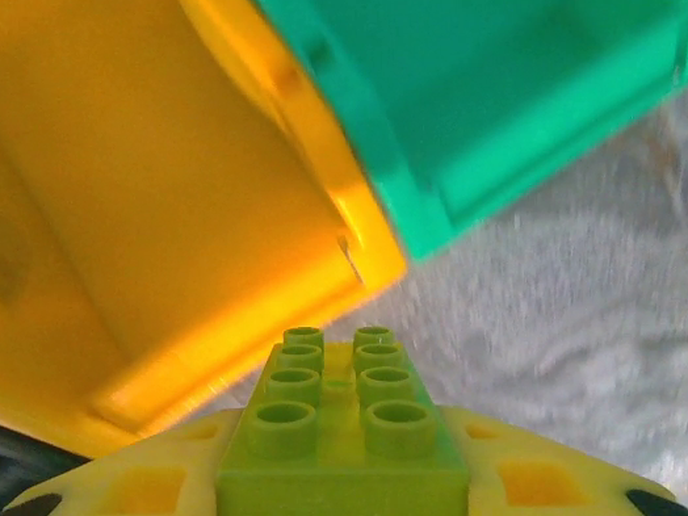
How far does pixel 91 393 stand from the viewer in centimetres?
16.1

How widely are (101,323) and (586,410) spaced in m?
0.18

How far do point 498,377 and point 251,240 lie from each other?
0.352ft

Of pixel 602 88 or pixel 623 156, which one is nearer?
pixel 602 88

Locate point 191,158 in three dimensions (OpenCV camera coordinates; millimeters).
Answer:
(-61, -40, 202)

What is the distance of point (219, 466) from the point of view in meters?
0.07

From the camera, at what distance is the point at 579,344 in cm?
19.5

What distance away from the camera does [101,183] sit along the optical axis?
0.666ft

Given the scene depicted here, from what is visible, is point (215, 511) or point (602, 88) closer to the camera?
point (215, 511)

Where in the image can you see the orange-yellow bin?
[103, 181]

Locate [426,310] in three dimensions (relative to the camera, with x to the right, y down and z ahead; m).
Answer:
(0.031, 0.020, 0.199)

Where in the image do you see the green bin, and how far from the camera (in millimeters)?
(495,49), 197 millimeters

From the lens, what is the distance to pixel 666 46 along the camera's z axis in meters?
0.15

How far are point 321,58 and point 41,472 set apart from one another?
0.15 m

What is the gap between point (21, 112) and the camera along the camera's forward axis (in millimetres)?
205

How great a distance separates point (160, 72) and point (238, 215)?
6.7 cm

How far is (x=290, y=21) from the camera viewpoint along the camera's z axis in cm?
12.3

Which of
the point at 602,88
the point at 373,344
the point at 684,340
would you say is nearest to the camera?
the point at 373,344

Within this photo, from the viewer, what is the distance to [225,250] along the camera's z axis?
0.656 ft

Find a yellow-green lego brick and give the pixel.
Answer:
[340, 435]
